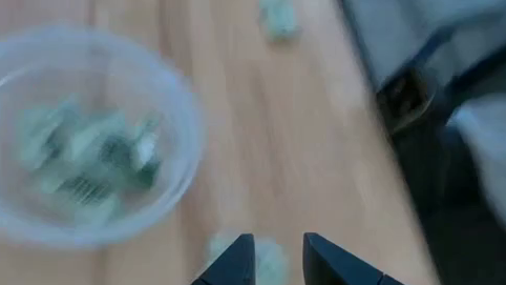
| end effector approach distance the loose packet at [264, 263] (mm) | 74 |
